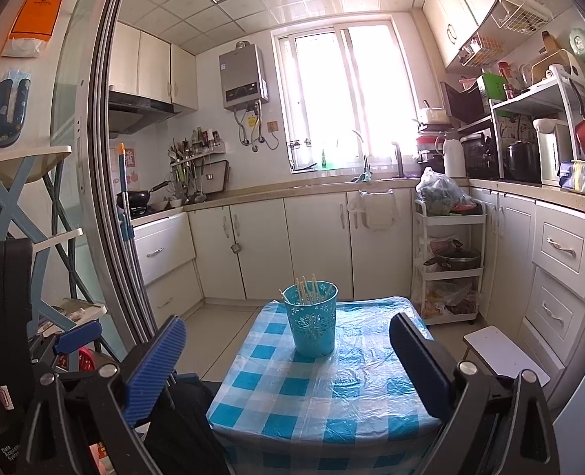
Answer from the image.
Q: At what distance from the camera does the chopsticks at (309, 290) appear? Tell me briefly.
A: I'd say 2.1 ft.
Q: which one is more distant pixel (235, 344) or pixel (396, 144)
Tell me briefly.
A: I'd go with pixel (396, 144).
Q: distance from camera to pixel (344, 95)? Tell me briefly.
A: Depth: 5.8 ft.
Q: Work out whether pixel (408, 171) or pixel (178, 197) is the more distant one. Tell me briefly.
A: Pixel (178, 197) is further.
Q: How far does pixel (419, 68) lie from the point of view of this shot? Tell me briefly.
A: That's 4.8 ft.
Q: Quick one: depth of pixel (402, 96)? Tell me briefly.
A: I'd estimate 5.4 ft.
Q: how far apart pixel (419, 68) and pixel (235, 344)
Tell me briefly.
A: The distance is about 7.8 ft.
